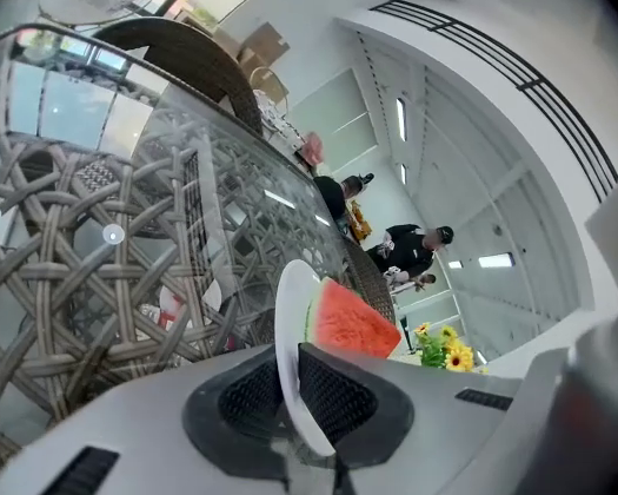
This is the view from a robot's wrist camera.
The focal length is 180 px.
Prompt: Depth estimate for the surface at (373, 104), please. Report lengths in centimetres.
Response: 390.9 centimetres

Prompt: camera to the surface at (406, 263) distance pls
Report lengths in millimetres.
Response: 1734 millimetres

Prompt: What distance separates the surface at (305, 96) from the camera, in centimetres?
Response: 331.1 centimetres

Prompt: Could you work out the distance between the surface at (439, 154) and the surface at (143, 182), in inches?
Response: 165.0 inches

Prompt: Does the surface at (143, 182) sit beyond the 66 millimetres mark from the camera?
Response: yes

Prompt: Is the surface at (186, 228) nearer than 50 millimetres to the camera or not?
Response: no

